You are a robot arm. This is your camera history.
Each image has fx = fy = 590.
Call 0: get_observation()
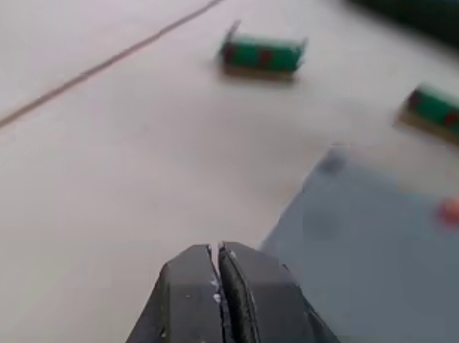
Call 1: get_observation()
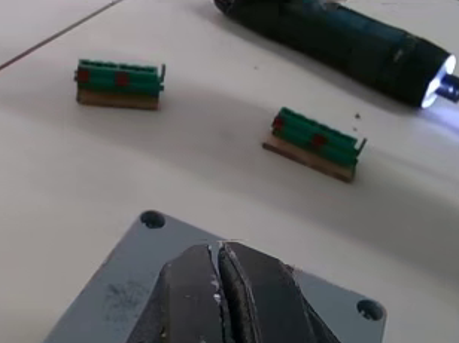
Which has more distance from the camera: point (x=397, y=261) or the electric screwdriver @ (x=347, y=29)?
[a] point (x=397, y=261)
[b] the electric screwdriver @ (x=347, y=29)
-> [b]
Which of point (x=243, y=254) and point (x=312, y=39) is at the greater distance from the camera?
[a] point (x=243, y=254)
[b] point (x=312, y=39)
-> [b]
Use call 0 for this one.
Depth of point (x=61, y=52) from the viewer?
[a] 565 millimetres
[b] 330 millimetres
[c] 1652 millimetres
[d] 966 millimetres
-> [b]
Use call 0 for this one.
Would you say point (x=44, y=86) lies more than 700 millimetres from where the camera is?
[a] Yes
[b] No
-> [b]
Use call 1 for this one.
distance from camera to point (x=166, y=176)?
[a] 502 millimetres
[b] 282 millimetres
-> [b]
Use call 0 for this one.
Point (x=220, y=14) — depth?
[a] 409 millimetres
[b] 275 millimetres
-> [a]
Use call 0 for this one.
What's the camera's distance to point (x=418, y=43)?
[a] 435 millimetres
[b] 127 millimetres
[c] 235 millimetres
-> [a]
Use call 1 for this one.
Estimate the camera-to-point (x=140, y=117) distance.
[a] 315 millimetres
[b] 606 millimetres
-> [a]
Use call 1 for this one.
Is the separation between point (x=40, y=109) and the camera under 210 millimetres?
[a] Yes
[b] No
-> [b]
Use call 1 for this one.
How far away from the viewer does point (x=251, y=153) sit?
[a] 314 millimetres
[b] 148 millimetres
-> [a]
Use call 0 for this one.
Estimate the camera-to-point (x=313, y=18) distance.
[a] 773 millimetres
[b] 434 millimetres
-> [b]
